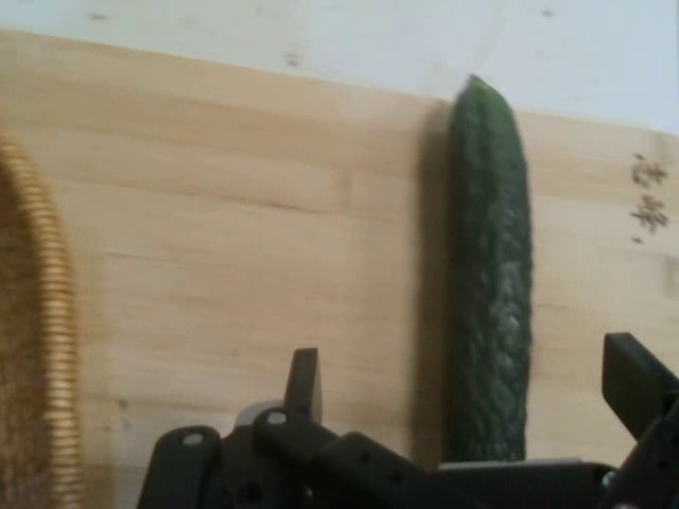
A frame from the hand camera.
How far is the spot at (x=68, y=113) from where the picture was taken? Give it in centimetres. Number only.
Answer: 28.1
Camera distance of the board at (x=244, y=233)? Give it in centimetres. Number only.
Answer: 28.0
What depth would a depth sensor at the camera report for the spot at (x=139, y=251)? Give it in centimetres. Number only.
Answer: 27.0
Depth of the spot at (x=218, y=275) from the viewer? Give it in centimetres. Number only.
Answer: 27.4
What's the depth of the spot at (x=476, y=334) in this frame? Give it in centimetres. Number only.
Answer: 25.4
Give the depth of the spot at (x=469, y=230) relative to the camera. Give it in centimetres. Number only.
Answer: 27.0
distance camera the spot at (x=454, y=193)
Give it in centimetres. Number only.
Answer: 28.3
